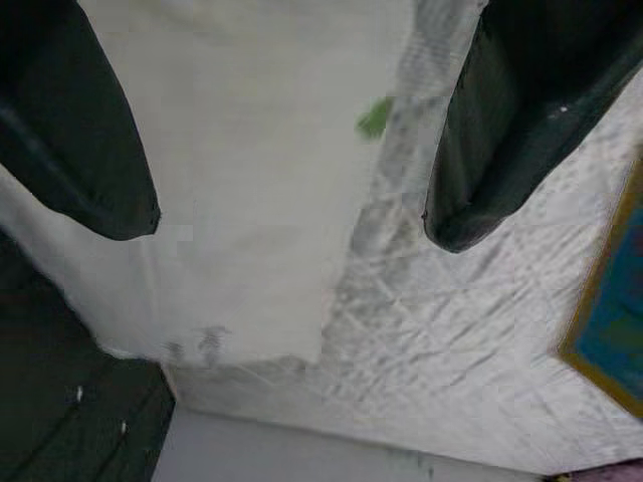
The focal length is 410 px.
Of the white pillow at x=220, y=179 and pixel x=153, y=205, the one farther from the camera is the white pillow at x=220, y=179.
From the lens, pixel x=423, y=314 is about 66.0 cm away.
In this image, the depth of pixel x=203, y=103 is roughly 22.7 cm.
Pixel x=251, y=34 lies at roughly 21.1 cm from the camera.
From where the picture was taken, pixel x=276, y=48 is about 21.9 cm away.
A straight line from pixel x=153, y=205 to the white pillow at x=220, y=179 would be 16.5 cm long.
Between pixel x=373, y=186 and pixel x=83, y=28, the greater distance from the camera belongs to pixel x=373, y=186.
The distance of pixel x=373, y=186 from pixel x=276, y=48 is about 26.0 cm.
